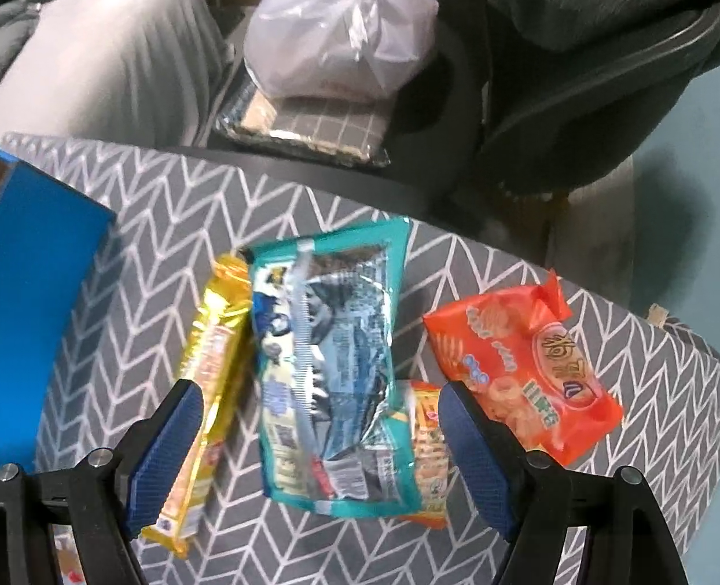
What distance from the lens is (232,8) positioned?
1.043 m

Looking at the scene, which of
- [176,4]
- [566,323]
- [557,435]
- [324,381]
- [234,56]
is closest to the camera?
[324,381]

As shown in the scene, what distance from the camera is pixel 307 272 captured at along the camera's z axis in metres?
0.178

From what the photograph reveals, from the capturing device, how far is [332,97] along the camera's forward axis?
1.419 feet

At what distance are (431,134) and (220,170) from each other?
0.348m

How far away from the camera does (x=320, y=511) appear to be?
0.570 ft

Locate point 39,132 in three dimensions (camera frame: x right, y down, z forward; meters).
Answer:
(-0.750, -0.391, 0.527)

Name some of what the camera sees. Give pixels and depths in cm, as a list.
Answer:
- smaller orange packet (429, 457): 17.0 cm
- gold packet (215, 382): 19.0 cm
- teal packet (331, 359): 16.5 cm

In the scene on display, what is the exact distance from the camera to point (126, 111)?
683 millimetres

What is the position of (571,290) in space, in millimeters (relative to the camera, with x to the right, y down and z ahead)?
(153, -2, 226)

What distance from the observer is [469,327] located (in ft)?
0.631

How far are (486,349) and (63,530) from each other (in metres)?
0.401

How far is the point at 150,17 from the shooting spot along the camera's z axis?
60.8 cm

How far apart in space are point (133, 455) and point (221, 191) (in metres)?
0.208

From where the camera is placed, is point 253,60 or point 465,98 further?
point 465,98

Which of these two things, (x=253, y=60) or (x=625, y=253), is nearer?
(x=253, y=60)

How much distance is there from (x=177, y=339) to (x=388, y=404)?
15.6 cm

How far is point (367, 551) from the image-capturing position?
0.664ft
